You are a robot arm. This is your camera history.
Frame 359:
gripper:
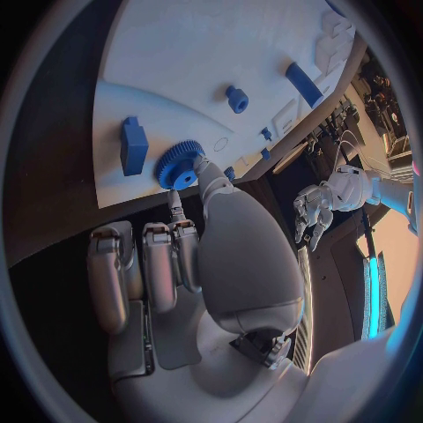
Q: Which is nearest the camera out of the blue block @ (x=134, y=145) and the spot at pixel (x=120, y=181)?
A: blue block @ (x=134, y=145)
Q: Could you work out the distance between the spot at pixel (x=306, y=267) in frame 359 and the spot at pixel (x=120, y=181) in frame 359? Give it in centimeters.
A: 292.6
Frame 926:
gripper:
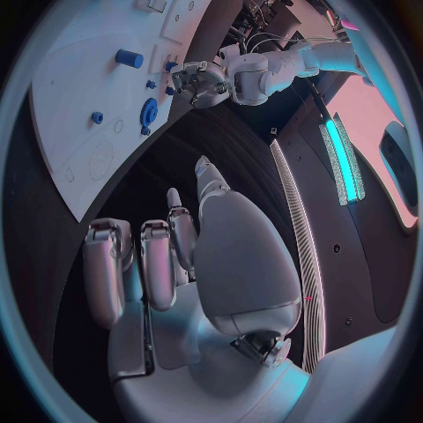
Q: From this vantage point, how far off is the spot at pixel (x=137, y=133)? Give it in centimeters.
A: 24.1
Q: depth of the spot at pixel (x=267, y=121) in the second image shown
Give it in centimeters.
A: 251.6
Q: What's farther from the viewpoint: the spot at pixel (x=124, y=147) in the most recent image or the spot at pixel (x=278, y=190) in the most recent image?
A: spot at pixel (x=278, y=190) in the most recent image
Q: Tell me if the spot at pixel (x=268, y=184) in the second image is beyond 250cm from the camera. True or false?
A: False.
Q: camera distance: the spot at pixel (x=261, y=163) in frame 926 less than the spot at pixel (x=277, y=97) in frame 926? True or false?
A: True.
